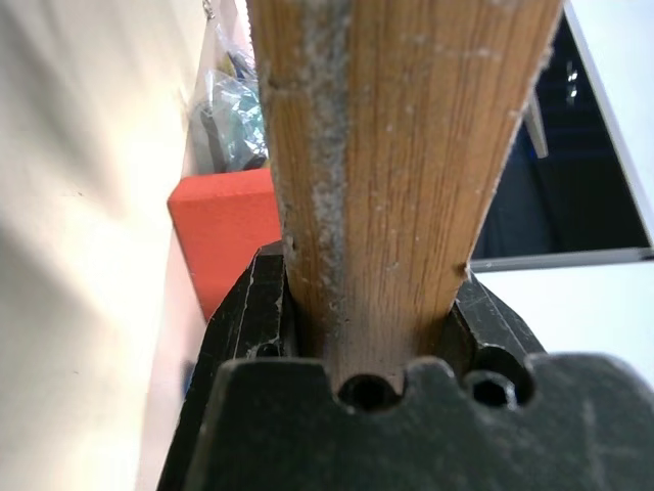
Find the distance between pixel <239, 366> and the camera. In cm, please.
6.2 centimetres
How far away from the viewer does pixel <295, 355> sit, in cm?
7.5 centimetres
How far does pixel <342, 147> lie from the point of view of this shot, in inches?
2.5 inches
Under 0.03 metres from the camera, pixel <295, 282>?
No
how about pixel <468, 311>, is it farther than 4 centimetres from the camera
Yes
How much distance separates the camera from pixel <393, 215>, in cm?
6.4 centimetres
